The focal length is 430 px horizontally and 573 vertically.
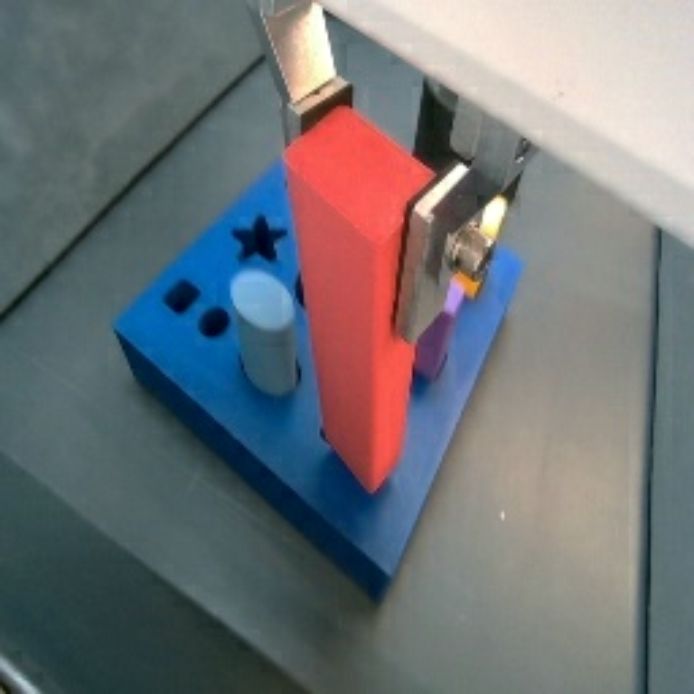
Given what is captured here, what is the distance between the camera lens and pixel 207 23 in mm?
526

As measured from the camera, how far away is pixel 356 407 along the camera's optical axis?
175 millimetres

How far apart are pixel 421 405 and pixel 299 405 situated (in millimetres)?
79

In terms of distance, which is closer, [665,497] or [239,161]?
[665,497]

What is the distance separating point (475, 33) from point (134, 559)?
0.29 metres

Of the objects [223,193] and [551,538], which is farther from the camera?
[223,193]

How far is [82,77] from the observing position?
1.373 ft

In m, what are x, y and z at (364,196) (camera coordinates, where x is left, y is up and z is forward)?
(-0.007, 0.030, 0.112)

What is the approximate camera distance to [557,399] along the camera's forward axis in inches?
13.63

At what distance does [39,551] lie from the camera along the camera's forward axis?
194 millimetres

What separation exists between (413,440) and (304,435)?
0.222ft

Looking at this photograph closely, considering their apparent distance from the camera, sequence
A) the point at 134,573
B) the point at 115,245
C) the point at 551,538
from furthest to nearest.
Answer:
the point at 115,245 > the point at 551,538 > the point at 134,573

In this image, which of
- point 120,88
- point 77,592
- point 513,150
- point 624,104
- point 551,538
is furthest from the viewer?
point 120,88

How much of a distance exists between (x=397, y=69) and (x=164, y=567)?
1.838ft

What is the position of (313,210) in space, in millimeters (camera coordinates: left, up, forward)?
(7, 30, 121)

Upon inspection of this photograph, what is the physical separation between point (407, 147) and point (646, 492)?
35.9 centimetres

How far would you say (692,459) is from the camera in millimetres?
302

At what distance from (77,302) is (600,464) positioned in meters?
0.44

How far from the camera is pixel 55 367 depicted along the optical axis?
337mm

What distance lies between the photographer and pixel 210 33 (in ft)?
1.73

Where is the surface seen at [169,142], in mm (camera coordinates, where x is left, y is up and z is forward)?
(193, 178, 480)

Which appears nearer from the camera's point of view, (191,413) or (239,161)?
(191,413)

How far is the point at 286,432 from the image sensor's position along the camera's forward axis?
264mm
